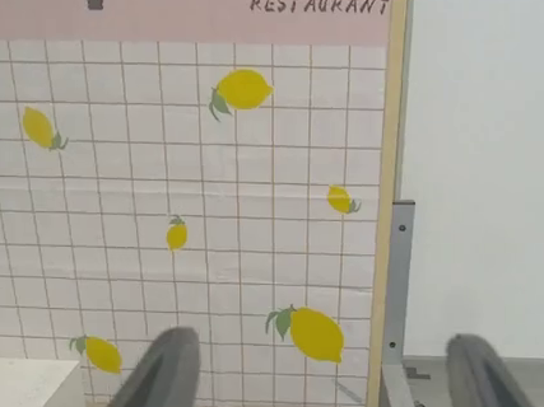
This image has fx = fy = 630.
The depth of the surface at (x=455, y=158) minus the depth of the surface at (x=488, y=401) comes out to 932 mm.
The actual distance between the surface at (x=409, y=206) and the surface at (x=412, y=65) is close to 220 mm.
The distance from the camera to the surface at (x=140, y=332) is 968 mm.
Between the surface at (x=139, y=42) and the surface at (x=409, y=206), the one that lies farther from the camera is the surface at (x=409, y=206).
As the crow flies, the surface at (x=140, y=332) to the surface at (x=488, y=401) is 926 mm.
The Euclidean distance from the surface at (x=366, y=266) to the surface at (x=139, y=42) measures 431 mm.
Along the camera's viewing axis, the surface at (x=366, y=266) is 903 mm out.
